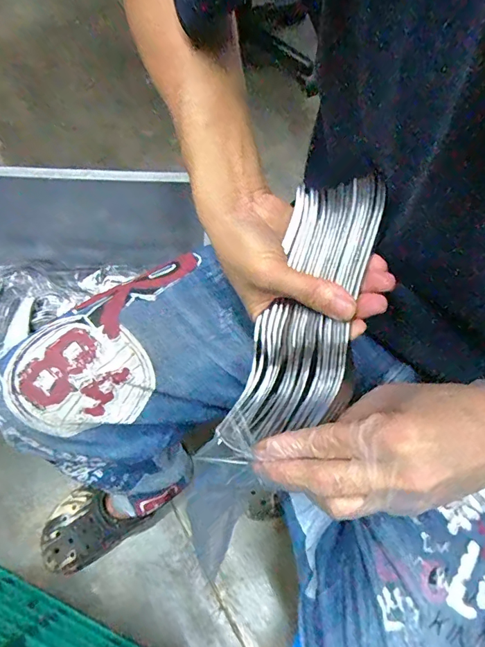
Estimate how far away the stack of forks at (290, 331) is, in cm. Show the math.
Edge pixels: (357, 178), (270, 436)
True size ≈ 20.1 cm
Apparent size = √((357 - 270)² + (436 - 178)²) = 272 px
Focal length ≈ 430 px
Depth = focal length × true size / apparent size = 430 × 20.1 / 272 = 31.8 cm
